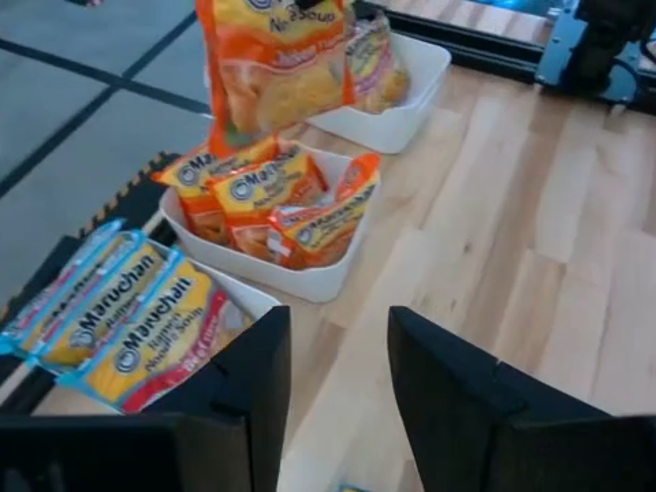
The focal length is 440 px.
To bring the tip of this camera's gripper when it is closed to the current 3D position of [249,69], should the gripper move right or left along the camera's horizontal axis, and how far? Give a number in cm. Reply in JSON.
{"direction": "left", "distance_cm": 6.0}

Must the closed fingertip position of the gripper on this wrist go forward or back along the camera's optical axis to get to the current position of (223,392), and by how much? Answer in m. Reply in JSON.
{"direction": "back", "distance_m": 0.046}

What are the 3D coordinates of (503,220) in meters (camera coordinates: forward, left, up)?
(0.523, -0.200, 0.029)

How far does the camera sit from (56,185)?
162.4 centimetres

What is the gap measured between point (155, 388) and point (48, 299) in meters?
0.11

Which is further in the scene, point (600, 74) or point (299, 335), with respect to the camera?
point (600, 74)

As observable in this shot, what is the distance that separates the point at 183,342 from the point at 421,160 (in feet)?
1.23

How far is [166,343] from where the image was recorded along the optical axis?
0.35 metres

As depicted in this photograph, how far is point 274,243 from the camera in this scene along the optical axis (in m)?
0.42

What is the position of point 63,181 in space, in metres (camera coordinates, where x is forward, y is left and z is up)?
(1.638, 1.023, 0.251)

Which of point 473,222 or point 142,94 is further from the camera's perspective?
point 142,94

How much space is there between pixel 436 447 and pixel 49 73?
251.1 cm

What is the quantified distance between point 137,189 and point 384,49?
128.6cm

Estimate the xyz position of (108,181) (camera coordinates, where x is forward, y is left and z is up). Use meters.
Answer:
(1.637, 0.840, 0.248)

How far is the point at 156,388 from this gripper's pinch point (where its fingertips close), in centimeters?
29.0

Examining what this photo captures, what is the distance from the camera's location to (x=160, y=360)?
0.35 metres

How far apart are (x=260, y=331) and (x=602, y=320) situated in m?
0.46

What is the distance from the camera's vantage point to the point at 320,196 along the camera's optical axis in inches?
19.08

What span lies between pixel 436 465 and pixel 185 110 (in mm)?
1987

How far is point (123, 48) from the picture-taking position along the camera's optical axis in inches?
84.16

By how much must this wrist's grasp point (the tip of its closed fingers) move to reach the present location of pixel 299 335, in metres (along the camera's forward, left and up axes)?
(0.330, 0.031, -0.069)

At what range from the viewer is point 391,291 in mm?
469

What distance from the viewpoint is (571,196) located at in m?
0.54

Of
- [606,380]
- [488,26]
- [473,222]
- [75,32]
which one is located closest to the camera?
[606,380]

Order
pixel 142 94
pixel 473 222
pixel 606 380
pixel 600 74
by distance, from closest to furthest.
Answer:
pixel 606 380 → pixel 473 222 → pixel 600 74 → pixel 142 94

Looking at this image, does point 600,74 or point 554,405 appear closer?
point 554,405

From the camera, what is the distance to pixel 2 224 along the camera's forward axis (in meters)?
1.52
